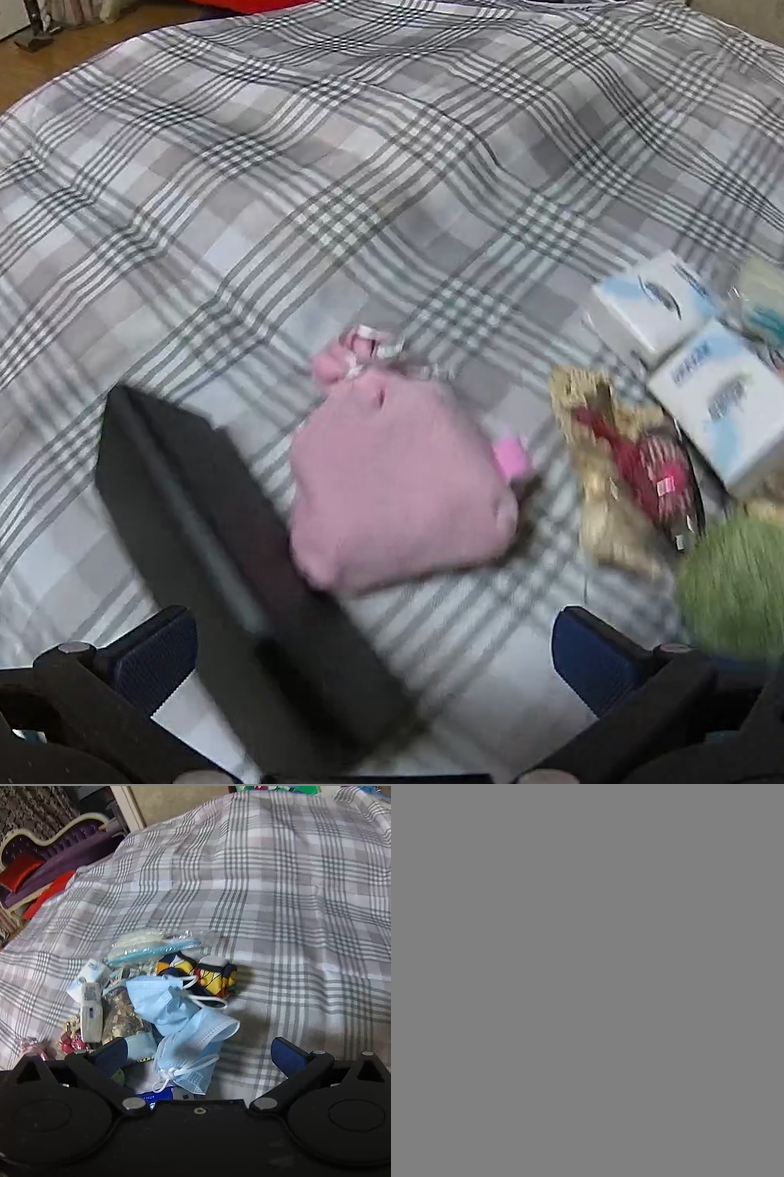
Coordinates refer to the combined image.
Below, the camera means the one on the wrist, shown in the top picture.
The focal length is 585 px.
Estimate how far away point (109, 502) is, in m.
0.238
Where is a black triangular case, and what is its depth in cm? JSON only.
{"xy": [232, 562], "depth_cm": 18.4}
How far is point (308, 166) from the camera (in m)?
0.328
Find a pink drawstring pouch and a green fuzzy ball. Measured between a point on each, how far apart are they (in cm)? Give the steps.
Pink drawstring pouch: at (397, 484), depth ≈ 21.2 cm
Green fuzzy ball: at (753, 586), depth ≈ 18.0 cm
Offset across the image ≈ 13.6 cm
Depth offset = 21.2 − 18.0 = 3.2 cm
Straight-line distance = √(offset across the image² + depth offset²) = √(13.6² + 3.2²) = 14.0 cm
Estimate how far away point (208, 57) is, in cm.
40.2
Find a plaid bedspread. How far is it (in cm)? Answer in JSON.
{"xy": [295, 201], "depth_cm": 31.5}
